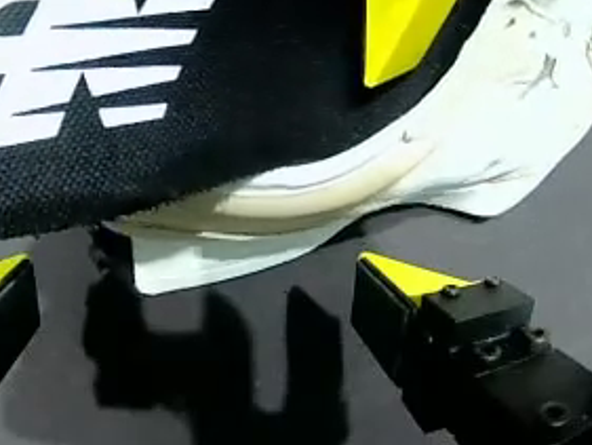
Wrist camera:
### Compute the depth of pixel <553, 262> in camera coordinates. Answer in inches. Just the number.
8.1

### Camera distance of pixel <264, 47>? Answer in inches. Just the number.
3.4

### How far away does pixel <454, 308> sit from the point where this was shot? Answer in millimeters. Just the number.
79

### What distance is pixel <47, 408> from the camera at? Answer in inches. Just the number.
6.1

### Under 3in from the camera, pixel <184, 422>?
no

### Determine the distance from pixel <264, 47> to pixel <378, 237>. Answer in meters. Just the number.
0.122

